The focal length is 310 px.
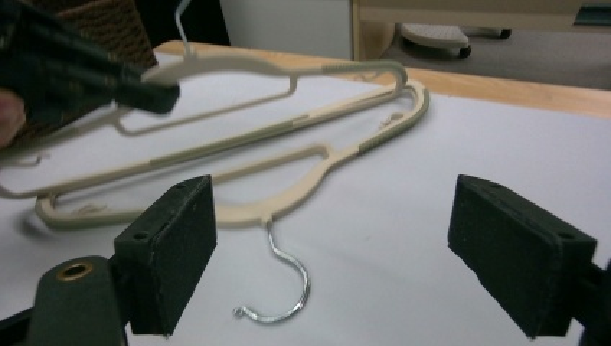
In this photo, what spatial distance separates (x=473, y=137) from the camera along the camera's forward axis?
0.299 meters

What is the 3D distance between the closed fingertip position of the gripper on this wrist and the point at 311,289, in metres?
0.121

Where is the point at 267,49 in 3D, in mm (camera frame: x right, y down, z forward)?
(-207, -674, 1717)

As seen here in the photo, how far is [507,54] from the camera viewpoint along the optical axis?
1642mm

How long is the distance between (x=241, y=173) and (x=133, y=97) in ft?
0.379

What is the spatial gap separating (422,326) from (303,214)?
11.7cm

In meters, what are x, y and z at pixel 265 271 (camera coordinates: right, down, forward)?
(-0.028, 0.071, 0.223)

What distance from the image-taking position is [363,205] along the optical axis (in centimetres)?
25.7

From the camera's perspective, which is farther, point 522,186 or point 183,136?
point 183,136

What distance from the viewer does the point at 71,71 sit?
0.193 meters

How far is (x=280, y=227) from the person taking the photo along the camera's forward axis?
0.251 metres

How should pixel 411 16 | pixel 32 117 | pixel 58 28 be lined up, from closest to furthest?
pixel 32 117
pixel 58 28
pixel 411 16

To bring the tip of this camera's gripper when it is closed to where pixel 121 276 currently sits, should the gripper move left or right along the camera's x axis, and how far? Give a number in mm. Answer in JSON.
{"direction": "left", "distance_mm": 47}

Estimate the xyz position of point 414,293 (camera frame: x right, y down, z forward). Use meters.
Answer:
(0.070, 0.077, 0.199)

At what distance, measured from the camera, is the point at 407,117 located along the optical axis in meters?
0.318

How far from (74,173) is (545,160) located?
1.510 ft

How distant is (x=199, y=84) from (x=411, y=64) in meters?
1.509

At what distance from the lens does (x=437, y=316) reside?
18.7 cm

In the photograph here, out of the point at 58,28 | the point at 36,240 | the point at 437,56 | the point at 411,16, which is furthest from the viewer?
the point at 437,56

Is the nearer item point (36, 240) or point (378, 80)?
point (36, 240)

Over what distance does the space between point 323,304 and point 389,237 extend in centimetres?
7.0

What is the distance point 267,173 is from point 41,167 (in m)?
0.269

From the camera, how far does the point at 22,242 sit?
10.70 inches

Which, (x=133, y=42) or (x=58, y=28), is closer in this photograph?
(x=58, y=28)

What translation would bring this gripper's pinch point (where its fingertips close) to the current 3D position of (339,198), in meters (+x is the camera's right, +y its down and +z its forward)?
(0.020, 0.015, 0.153)

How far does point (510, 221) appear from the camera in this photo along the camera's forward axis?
0.243 ft

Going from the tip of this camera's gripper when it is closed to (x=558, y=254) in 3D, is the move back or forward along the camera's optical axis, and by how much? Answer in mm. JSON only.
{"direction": "back", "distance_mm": 50}
